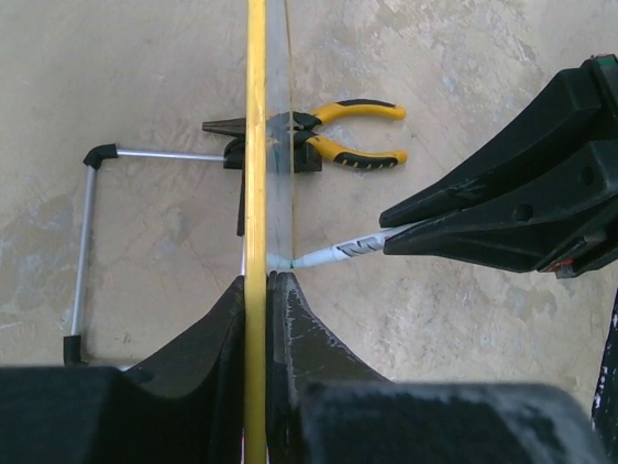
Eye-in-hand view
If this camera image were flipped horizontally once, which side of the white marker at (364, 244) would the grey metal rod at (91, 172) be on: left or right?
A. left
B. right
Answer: B
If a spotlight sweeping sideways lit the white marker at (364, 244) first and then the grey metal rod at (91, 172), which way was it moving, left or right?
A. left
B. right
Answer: A
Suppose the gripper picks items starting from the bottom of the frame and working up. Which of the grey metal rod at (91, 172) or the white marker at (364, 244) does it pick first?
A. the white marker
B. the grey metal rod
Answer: A
